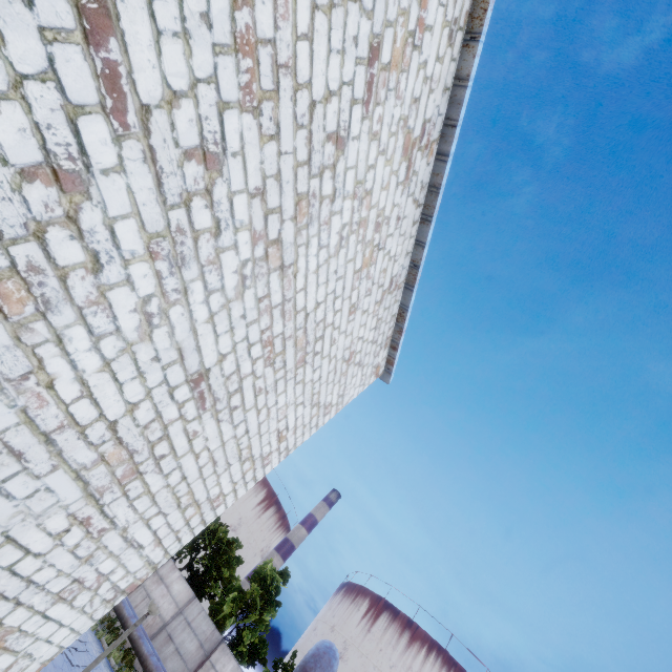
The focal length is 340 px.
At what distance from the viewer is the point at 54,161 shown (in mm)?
2562

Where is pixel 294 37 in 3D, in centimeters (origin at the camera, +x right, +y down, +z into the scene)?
(-43, -310, 348)

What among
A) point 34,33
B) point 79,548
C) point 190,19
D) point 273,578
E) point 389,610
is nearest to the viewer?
point 34,33

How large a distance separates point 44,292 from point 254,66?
9.50 ft

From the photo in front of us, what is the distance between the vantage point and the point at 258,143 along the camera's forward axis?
3.75 meters

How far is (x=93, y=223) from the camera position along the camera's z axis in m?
2.95

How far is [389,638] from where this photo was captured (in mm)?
67875

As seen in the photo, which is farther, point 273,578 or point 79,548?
point 273,578

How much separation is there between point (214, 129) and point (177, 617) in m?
25.1

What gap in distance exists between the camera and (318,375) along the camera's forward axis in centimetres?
751

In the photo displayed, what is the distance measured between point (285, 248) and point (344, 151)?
1.62 m

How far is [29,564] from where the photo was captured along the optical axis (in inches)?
164

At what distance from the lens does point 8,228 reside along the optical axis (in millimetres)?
2555

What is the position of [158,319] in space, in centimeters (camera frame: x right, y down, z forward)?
(-205, -19, 387)

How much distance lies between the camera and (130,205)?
3096 millimetres

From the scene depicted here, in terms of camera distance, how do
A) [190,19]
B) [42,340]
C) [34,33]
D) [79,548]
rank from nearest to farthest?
[34,33], [190,19], [42,340], [79,548]

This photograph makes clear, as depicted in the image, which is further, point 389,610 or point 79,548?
point 389,610

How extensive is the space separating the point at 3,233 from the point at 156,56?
1843mm

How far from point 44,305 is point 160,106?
6.58 feet

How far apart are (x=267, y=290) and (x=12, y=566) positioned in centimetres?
453

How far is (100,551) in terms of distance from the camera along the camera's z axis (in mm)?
4980

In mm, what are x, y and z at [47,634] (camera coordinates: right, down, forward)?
(-4282, 4438, 4992)
